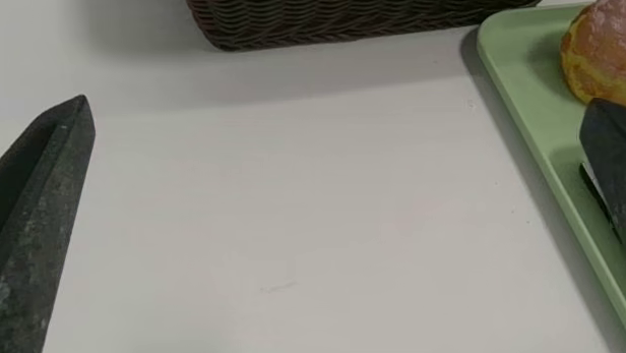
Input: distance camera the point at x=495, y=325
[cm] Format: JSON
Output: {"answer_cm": 30.6}
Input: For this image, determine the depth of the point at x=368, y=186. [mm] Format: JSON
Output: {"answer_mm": 353}
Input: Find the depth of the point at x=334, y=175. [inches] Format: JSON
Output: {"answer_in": 14.1}
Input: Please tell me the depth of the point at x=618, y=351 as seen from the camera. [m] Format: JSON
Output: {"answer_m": 0.299}
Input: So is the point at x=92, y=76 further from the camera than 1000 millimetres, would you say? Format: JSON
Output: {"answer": false}
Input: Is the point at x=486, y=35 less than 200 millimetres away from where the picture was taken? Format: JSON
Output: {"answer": false}
